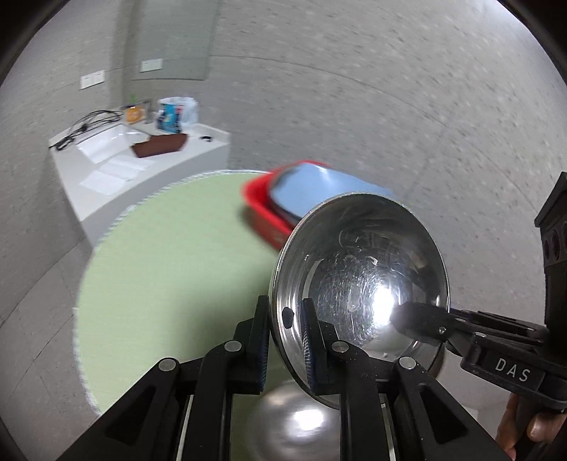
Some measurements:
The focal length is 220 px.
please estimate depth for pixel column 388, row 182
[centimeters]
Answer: 57.0 centimeters
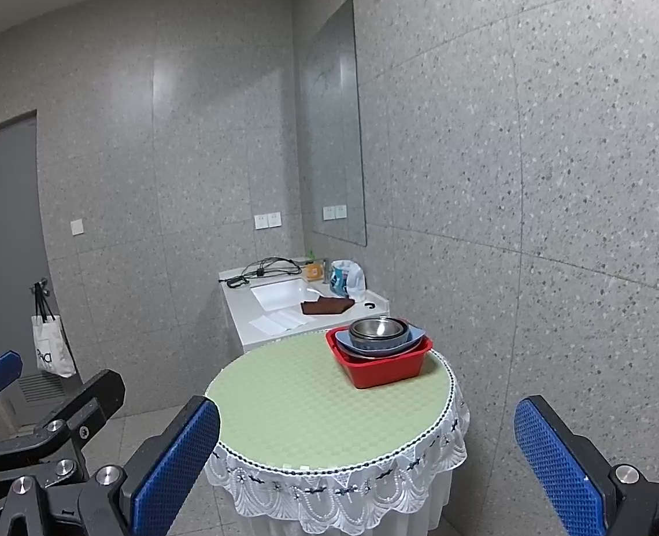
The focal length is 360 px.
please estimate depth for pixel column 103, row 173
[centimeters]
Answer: 185.3 centimeters
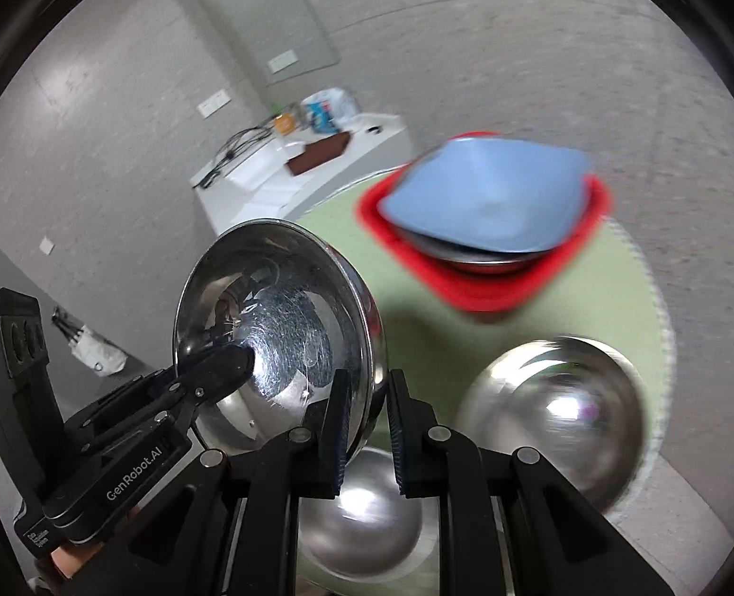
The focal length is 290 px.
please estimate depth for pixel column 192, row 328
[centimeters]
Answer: 15.9 centimeters
